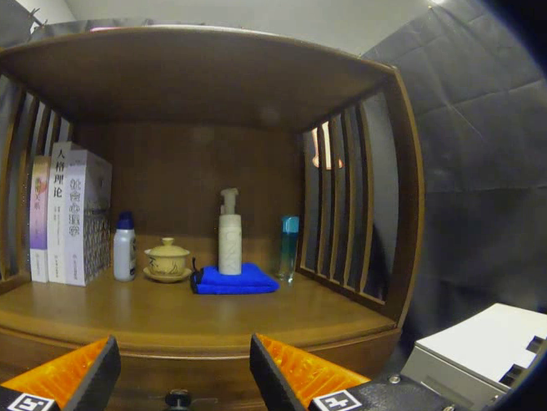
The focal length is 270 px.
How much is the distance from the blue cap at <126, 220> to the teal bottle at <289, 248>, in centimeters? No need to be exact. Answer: 31 centimeters.
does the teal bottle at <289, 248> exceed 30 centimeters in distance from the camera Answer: Yes.
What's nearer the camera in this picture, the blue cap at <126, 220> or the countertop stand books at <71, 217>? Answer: The countertop stand books.
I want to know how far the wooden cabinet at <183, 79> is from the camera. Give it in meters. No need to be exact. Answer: 0.35 meters.
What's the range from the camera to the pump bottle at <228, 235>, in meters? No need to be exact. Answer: 0.50 meters.
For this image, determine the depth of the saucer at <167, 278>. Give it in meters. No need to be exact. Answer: 0.42 meters.
